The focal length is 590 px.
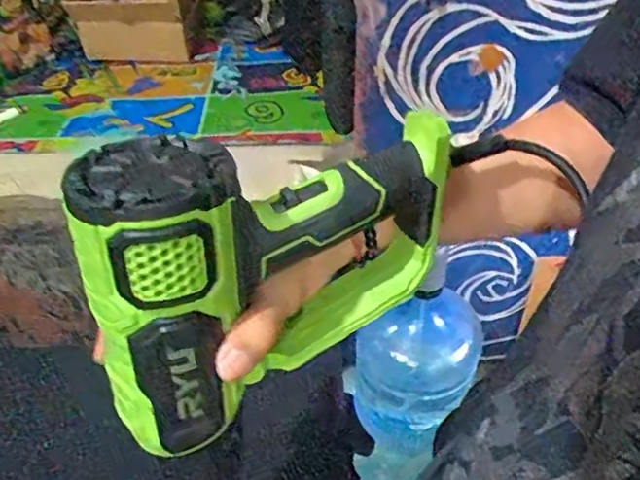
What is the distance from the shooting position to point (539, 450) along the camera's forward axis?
0.26 metres

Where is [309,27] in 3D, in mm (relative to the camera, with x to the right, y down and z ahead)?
(-27, -570, 1595)

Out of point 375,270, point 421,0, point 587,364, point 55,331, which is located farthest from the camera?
point 55,331

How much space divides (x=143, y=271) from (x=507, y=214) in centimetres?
24.2

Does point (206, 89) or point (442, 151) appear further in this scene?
point (206, 89)

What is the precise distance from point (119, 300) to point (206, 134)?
3.529 feet

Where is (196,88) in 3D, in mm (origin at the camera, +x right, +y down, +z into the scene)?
(-299, -368, 1446)

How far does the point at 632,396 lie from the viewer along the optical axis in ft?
0.69

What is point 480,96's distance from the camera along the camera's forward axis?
3.447 ft

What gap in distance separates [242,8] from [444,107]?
0.94m

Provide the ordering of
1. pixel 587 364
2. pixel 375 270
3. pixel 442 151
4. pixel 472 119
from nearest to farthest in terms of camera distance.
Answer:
pixel 587 364
pixel 442 151
pixel 375 270
pixel 472 119

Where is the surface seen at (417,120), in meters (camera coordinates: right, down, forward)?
(0.053, -0.065, 0.324)

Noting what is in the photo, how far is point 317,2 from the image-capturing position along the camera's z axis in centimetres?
161.2

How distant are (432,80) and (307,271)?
779 millimetres

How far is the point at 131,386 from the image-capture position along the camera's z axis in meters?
0.30

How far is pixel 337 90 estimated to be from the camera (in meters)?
1.40

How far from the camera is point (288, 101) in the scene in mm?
1385

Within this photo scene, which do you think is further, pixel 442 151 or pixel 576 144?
pixel 576 144

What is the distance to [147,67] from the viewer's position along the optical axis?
59.72 inches

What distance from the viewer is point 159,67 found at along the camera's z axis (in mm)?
1512

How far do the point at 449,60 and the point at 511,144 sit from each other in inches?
27.65

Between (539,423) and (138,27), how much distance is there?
1.52m
